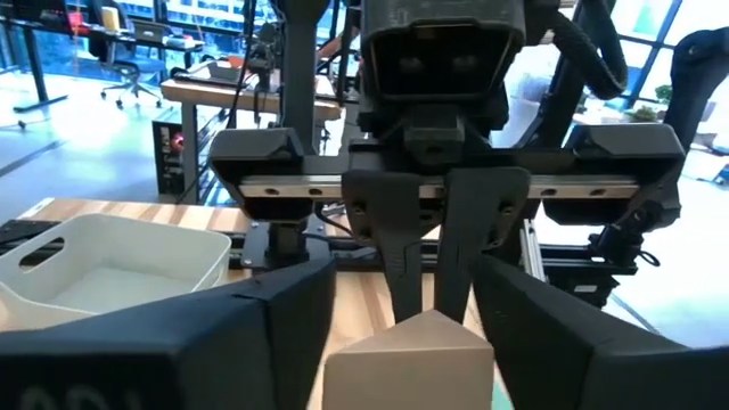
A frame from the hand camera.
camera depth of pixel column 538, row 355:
7 centimetres.
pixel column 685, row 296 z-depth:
228 centimetres.
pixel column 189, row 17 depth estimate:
361 centimetres.
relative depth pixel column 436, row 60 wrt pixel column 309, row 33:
-32 centimetres.
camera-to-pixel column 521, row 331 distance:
8 centimetres.
